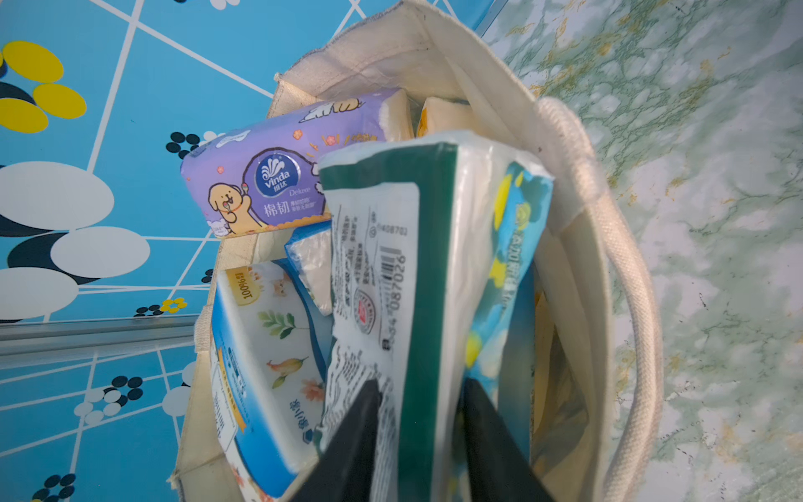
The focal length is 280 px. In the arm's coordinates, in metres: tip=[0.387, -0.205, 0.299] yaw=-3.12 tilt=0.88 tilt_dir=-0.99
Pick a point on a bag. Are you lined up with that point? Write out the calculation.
Bag: pixel (411, 49)
Spot straight below the gripper: (415, 394)
Gap right in the picture ≈ -0.014 m
Gap up in the picture ≈ 0.157 m
Picture right, in the arm's axes = (cos(yaw), sin(yaw)) = (cos(-3.12), sin(-3.12)) = (-1.000, -0.022)
Picture up, in the arm's axes = (-sin(yaw), cos(yaw)) = (0.022, -1.000)
Move = gap right × picture right + gap up × picture up = -0.014 × (-1.000, -0.022) + 0.157 × (0.022, -1.000) = (0.017, -0.157) m
Target = tip + move = (0.387, -0.205) + (0.017, -0.157) = (0.404, -0.362) m
Distance to move = √(0.017² + (-0.157)²) = 0.158 m
Lined up (within 0.02 m)? 0.158 ≥ 0.02, so no
